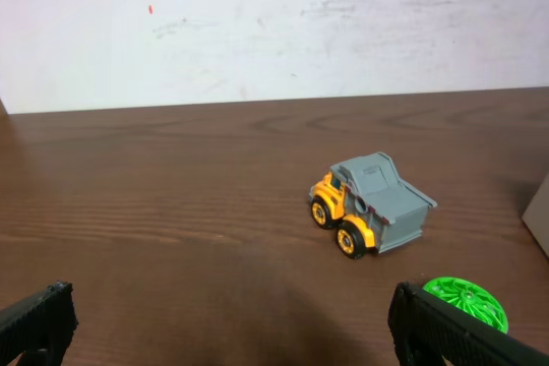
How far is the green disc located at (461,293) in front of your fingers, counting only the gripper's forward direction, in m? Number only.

0.105

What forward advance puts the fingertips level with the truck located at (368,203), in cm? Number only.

16.1

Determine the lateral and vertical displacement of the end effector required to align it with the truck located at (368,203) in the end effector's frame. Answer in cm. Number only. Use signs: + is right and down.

[11.5, 5.9]

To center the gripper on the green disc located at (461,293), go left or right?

right

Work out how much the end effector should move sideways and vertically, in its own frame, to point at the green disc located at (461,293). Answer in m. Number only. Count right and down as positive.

[0.168, 0.101]

